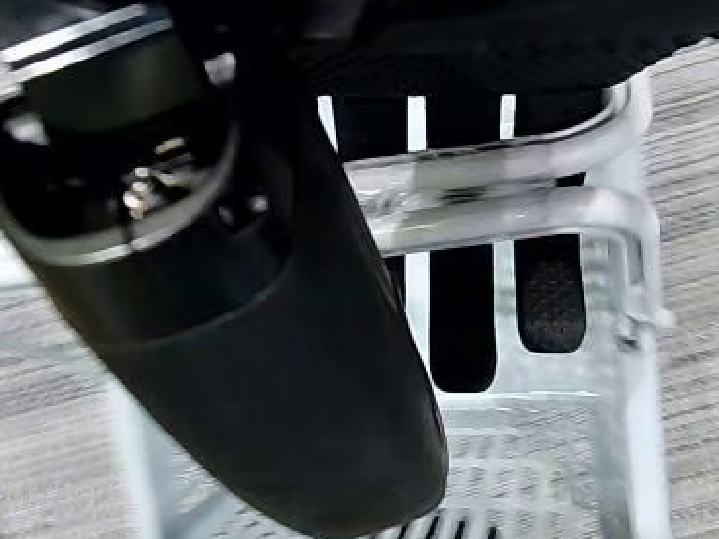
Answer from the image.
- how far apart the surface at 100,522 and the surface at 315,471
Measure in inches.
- Just about 26.2 in.
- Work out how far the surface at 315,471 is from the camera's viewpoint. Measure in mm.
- Looks like 66 mm.
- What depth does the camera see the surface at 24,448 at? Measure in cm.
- 65.4 cm.
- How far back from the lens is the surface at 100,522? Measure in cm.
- About 63.1 cm from the camera.
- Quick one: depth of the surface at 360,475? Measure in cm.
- The surface at 360,475 sits about 6.9 cm away.
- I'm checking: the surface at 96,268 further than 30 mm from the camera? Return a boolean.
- True
